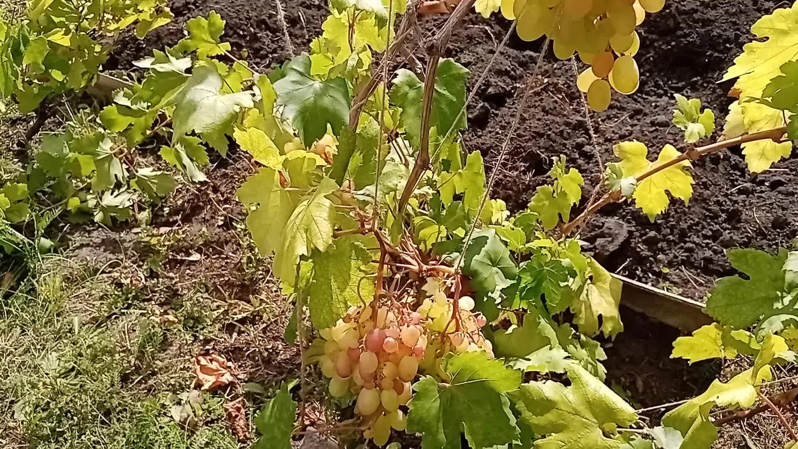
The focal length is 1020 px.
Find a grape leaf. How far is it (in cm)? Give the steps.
Pixel: (465, 404)
Edge pixels: (407, 428), (520, 382)
Apparent span = √((520 - 407)² + (428 - 382)²) = 122 px
True span ≈ 13.4 cm
Distance from the camera = focal length × true span / apparent span = 1020 × 13.4 / 122 = 112.0 cm
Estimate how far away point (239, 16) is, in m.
2.108
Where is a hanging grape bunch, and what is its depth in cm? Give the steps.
Pixel: (397, 352)
Edge pixels: (333, 395), (472, 299)
Apparent span = √((472 - 333)² + (395 - 299)²) = 169 px
True span ≈ 19.9 cm
Distance from the camera = focal length × true span / apparent span = 1020 × 19.9 / 169 = 120.1 cm
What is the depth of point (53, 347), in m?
1.725
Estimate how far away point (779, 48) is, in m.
1.127
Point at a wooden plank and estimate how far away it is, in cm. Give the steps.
Pixel: (663, 305)
Edge pixels: (612, 275), (709, 324)
Apparent span = √((709 - 612)² + (324 - 275)²) = 109 px
True span ≈ 17.5 cm
Distance from the camera = focal length × true span / apparent span = 1020 × 17.5 / 109 = 163.8 cm
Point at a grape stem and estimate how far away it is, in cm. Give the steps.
Pixel: (671, 163)
Edge pixels: (561, 228), (784, 126)
Apparent span = √((784 - 561)² + (228 - 126)²) = 245 px
True span ≈ 34.8 cm
Distance from the camera = focal length × true span / apparent span = 1020 × 34.8 / 245 = 144.9 cm
